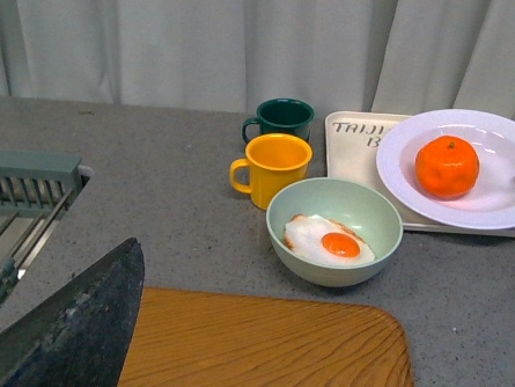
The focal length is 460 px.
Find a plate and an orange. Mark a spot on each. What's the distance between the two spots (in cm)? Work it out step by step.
Plate: at (502, 199), depth ~ 57.7 cm
Orange: at (446, 165), depth ~ 54.9 cm
Difference across the image ~ 9.2 cm
Depth difference = 57.7 - 54.9 = 2.8 cm
Total distance = sqrt(difference across the image**2 + depth difference**2) = sqrt(9.2**2 + 2.8**2) = 9.6 cm
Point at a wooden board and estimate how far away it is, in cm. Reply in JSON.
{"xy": [222, 367], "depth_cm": 36.0}
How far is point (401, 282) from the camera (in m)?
0.466
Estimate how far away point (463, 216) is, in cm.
52.0
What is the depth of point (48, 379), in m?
0.067
